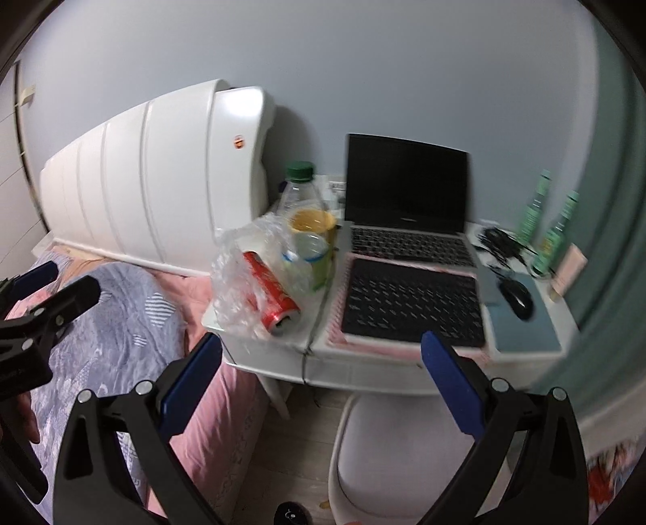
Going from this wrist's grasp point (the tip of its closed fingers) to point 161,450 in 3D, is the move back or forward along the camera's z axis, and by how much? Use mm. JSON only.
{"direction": "back", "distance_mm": 89}

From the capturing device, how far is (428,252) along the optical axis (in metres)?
0.480

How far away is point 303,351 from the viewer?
34.6cm

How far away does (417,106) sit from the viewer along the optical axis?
460mm

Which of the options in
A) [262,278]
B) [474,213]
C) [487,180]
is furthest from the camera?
[474,213]

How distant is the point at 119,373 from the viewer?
51.2 cm

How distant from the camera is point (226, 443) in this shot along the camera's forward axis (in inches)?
19.00

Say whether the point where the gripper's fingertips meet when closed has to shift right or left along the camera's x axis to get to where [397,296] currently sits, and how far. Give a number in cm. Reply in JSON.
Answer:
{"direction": "right", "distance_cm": 12.2}

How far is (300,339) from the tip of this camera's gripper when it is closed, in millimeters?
231

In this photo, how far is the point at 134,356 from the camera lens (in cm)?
56.3

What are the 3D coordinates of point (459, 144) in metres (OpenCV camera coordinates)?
(0.347, -0.307, 0.491)

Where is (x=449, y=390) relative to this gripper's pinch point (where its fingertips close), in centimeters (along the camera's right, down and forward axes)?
(5.1, 1.3, -4.9)

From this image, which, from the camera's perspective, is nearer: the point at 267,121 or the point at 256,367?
the point at 256,367

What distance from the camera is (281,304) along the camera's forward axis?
32.5 cm

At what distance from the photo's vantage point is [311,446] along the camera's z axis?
791mm

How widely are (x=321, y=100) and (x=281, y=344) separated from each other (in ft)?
1.775

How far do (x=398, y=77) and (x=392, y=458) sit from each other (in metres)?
0.878

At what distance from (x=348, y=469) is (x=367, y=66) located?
912 millimetres

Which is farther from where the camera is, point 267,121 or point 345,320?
point 267,121

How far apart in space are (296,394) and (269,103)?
1.047 meters

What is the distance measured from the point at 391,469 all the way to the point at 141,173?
102.0 centimetres

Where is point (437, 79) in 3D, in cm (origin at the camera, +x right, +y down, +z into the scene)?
(27.0, -43.5, 40.0)

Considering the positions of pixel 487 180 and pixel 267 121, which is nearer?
pixel 267 121

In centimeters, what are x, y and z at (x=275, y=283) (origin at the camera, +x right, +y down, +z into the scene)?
(-6.3, 2.3, 34.5)

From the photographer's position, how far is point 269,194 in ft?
2.267

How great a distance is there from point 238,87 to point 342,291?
577mm

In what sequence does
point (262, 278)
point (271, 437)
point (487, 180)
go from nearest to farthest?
point (262, 278) < point (487, 180) < point (271, 437)
